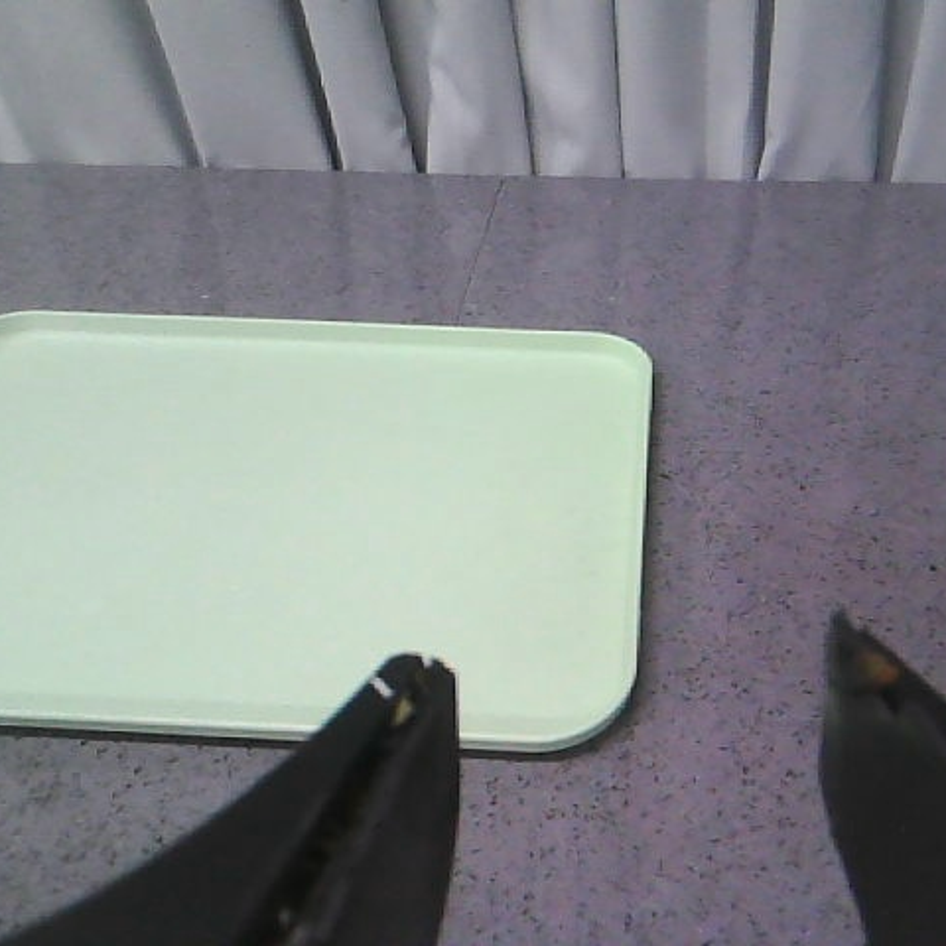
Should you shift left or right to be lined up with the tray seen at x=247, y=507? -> left
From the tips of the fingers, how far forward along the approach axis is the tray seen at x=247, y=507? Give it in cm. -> approx. 29.8 cm
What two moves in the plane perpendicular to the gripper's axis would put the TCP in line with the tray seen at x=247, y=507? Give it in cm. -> left 16.9 cm, down 10.5 cm
